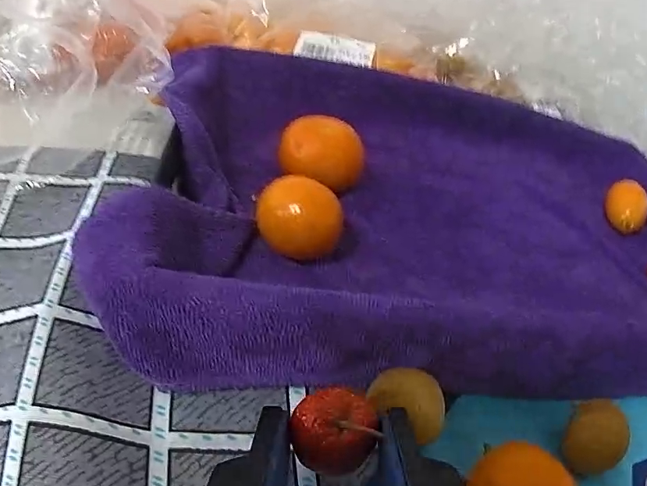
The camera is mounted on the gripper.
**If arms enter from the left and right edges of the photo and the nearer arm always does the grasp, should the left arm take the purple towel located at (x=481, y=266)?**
no

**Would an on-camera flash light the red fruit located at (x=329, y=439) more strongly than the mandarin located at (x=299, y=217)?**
yes

